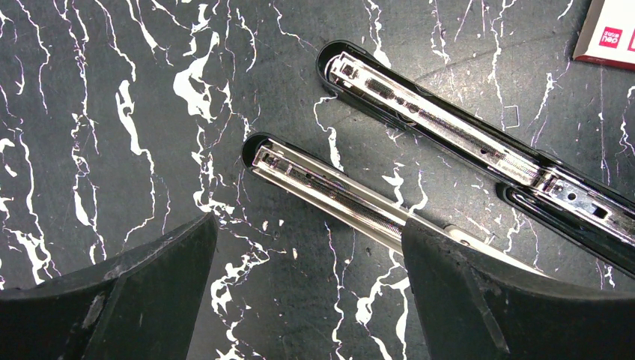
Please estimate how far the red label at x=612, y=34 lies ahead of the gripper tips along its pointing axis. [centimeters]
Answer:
9.2 centimeters
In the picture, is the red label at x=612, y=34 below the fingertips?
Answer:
no
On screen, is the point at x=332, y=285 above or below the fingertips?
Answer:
below
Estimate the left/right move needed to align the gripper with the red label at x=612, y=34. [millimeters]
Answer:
166 millimeters to the right
